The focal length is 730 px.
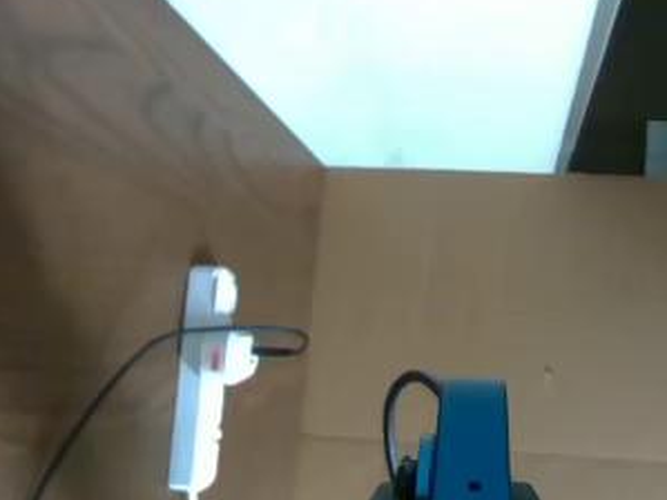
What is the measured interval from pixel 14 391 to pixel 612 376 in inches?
30.11

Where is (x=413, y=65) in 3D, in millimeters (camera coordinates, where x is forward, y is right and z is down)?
(710, 80, -180)

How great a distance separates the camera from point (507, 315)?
1.028 metres

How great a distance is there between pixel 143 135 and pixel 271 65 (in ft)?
0.636

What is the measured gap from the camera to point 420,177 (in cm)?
110.4

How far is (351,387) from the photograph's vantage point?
1.084 m

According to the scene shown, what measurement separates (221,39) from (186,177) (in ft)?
0.444

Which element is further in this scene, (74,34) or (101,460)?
(101,460)

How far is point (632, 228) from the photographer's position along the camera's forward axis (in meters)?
0.990

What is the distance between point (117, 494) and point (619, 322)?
686 millimetres

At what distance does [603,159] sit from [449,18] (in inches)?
21.35

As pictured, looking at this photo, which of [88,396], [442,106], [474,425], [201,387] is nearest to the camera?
[474,425]

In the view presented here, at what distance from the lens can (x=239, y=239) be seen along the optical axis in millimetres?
833

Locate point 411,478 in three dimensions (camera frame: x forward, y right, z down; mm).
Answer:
(89, 10, 28)

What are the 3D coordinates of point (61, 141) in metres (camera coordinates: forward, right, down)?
(0.515, -0.175, -0.071)

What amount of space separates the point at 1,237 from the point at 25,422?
0.120 metres

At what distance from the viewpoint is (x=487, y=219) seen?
1059mm

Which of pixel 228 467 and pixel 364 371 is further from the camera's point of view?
pixel 364 371

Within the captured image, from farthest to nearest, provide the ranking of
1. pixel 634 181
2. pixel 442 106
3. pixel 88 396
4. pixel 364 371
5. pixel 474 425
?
pixel 364 371 > pixel 634 181 > pixel 442 106 > pixel 88 396 > pixel 474 425

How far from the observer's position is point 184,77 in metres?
0.683

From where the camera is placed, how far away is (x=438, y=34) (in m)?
0.633

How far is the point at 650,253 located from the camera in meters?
0.976

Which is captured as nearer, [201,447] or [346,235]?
[201,447]
